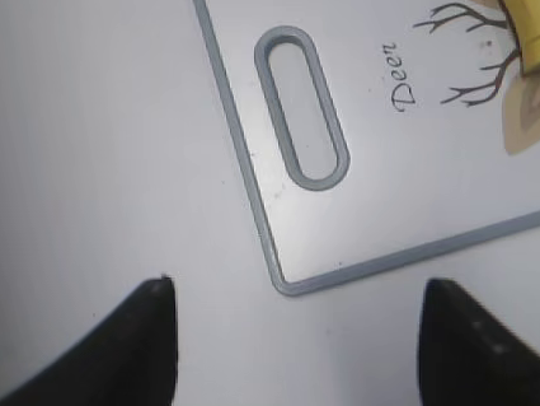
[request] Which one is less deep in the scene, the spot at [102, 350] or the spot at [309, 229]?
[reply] spot at [102, 350]
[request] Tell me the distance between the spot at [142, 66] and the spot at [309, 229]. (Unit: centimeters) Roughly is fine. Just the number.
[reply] 15
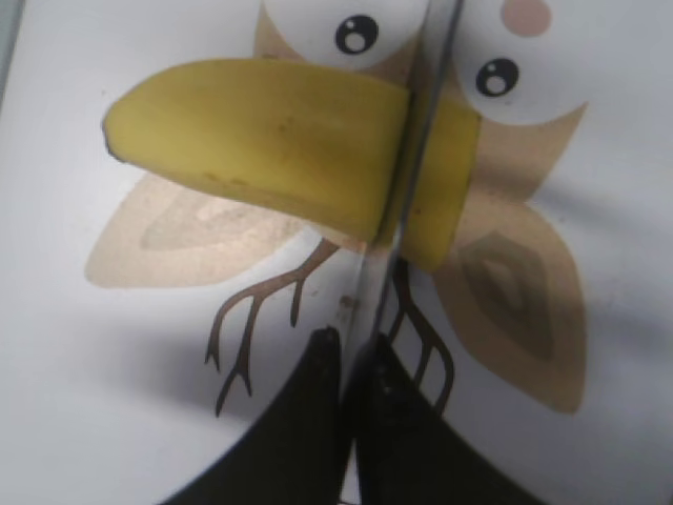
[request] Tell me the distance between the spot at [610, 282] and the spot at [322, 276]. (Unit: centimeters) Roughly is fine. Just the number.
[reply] 8
